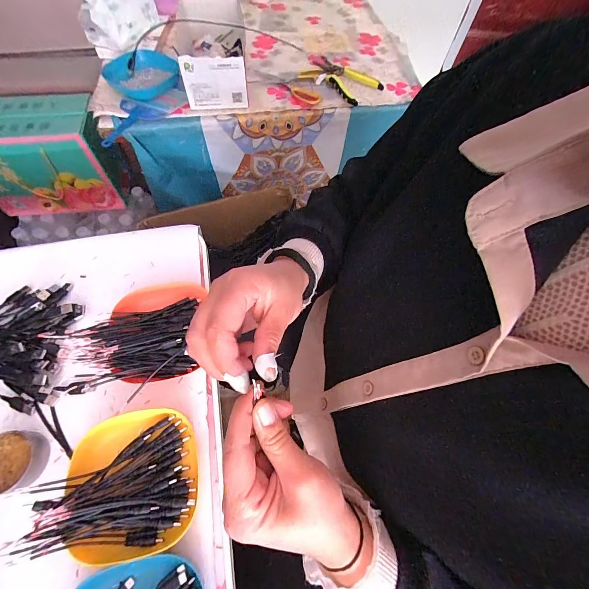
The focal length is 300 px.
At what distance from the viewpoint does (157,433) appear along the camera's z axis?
358 mm

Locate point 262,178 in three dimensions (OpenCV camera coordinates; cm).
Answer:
(-8.4, -30.2, 76.8)

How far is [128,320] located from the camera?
1.329 ft

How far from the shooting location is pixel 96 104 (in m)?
0.580

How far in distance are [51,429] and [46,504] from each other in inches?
3.78

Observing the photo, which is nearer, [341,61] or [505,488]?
[505,488]

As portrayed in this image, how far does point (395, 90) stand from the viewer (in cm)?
68.1

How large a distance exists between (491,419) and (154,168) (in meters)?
0.766

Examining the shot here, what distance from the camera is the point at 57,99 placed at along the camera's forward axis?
71.7 cm

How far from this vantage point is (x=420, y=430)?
28.6 cm

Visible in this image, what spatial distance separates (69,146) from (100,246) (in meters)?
0.386

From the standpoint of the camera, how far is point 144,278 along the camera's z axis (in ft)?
1.504

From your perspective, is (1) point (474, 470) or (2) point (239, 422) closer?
(2) point (239, 422)

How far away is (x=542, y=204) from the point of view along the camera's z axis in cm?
14.7

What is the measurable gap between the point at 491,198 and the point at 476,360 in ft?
0.326

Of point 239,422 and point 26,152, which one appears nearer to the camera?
point 239,422

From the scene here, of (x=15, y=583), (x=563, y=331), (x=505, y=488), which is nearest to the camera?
(x=563, y=331)

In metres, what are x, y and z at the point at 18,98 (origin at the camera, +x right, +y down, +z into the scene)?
(-0.654, -0.465, 0.703)

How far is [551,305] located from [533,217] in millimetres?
53

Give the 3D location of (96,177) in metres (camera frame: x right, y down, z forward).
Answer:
(-0.510, -0.301, 0.764)

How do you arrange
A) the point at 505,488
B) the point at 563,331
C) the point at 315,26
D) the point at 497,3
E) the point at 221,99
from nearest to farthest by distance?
1. the point at 563,331
2. the point at 505,488
3. the point at 221,99
4. the point at 315,26
5. the point at 497,3

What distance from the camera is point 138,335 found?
0.388 metres

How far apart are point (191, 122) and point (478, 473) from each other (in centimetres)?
71.8
